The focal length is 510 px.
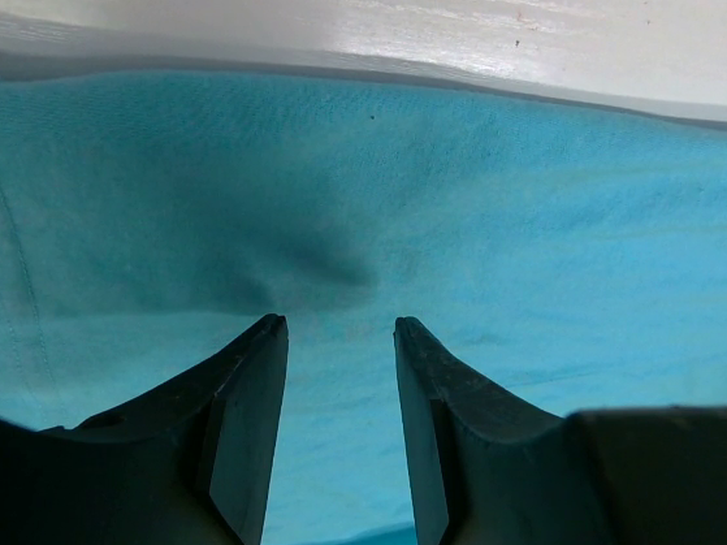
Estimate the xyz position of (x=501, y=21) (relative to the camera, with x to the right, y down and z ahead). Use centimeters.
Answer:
(3.1, -5.7, 11.5)

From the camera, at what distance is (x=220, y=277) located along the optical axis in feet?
0.461

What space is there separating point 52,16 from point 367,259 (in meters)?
0.094

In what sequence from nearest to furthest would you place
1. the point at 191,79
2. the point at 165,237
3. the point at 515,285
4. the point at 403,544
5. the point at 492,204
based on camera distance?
the point at 191,79 < the point at 165,237 < the point at 492,204 < the point at 515,285 < the point at 403,544

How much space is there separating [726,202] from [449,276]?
0.327ft

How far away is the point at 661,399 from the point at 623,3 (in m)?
0.239

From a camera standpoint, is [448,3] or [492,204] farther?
[492,204]

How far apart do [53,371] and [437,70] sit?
0.134 metres

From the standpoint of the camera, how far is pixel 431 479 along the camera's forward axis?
0.077m

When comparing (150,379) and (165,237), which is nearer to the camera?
(165,237)

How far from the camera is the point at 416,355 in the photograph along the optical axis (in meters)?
0.107

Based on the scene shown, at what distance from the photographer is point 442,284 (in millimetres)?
168

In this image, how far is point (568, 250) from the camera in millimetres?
171

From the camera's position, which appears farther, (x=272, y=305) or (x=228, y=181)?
(x=272, y=305)

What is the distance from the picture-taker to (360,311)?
0.550 feet

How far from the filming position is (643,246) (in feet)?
0.590

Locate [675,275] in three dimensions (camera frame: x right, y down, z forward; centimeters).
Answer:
(12.2, 0.1, 19.8)

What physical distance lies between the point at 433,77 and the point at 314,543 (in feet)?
0.908

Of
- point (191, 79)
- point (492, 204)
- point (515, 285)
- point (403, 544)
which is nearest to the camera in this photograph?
point (191, 79)

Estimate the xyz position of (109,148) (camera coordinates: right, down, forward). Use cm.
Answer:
(-5.3, -2.6, 10.4)

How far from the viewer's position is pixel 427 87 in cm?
11.8

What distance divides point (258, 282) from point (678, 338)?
0.200 metres

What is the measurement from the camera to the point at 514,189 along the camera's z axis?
0.145 m
